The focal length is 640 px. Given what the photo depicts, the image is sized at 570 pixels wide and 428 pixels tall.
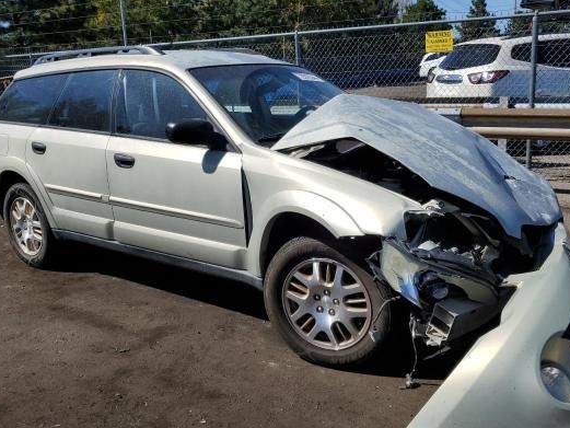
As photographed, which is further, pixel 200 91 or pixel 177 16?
pixel 177 16

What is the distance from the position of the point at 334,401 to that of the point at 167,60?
2.58 m

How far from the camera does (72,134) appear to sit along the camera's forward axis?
4918mm

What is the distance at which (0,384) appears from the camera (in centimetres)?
362

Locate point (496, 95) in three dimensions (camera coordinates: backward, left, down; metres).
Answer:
(-9.22, -3.03, -1.70)

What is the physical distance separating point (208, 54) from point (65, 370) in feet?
8.09

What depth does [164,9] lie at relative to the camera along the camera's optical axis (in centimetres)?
4023

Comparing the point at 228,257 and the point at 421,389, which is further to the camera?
the point at 228,257

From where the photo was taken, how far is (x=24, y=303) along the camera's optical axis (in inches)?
190

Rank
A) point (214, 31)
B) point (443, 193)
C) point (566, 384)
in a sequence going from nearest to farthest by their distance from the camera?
point (566, 384) → point (443, 193) → point (214, 31)

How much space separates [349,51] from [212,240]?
646cm

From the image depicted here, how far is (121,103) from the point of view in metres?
4.65

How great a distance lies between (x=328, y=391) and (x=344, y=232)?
0.86 metres

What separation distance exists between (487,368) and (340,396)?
111 centimetres

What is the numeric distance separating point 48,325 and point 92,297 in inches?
21.3

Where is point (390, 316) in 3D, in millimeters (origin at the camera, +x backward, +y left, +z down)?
(-3279, -537, 526)

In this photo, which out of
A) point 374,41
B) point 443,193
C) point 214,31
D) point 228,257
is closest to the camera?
point 443,193

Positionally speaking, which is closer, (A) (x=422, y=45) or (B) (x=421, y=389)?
(B) (x=421, y=389)

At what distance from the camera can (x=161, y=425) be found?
3.17m

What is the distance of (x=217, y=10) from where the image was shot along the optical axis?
40368 millimetres

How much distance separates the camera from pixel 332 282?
350 centimetres

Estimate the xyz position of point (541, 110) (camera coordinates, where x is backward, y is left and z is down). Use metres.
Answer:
(-7.13, -2.84, -1.15)

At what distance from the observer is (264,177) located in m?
3.76
